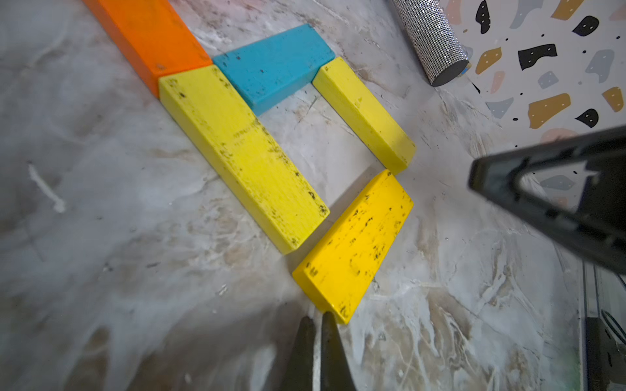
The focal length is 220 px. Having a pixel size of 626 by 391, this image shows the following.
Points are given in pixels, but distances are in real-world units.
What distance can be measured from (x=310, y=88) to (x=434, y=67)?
0.19 meters

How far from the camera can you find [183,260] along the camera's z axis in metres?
0.09

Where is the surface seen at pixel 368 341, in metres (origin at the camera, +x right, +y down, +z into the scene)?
(0.031, 0.067, 0.113)

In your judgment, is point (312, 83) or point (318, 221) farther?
point (312, 83)

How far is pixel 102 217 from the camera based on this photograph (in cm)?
7.8

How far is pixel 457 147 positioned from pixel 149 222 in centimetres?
28.7

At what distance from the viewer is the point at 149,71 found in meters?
0.09

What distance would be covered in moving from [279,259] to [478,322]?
160mm

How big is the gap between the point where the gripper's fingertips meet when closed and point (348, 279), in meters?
0.03

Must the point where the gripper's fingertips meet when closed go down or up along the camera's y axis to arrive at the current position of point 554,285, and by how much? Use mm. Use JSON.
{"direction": "down", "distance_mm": 37}

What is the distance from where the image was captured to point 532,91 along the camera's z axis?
0.37m

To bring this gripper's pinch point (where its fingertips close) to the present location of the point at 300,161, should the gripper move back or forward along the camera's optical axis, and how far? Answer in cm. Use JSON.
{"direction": "forward", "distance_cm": 3.5}

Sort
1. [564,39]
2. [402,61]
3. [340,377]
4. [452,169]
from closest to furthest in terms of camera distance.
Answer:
[340,377] < [452,169] < [402,61] < [564,39]

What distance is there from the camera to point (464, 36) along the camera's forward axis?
1.304 ft

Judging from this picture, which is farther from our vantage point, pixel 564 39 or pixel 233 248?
pixel 564 39

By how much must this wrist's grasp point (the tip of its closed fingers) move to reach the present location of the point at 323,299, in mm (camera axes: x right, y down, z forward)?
(6, -11, 0)

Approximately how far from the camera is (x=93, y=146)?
0.276 feet

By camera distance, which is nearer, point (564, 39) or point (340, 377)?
point (340, 377)

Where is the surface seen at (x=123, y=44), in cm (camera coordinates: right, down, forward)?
(-8.0, -6.4, 9.4)

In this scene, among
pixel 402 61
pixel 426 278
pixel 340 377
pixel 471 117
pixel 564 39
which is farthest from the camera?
pixel 564 39

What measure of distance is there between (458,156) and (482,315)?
5.96 inches

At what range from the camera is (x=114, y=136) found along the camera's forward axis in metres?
0.09

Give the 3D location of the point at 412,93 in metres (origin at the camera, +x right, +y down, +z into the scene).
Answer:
(0.112, -0.111, 0.237)

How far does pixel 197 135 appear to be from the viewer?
0.10 m

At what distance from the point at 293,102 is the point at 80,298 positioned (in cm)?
13.2

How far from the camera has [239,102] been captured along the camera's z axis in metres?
0.11
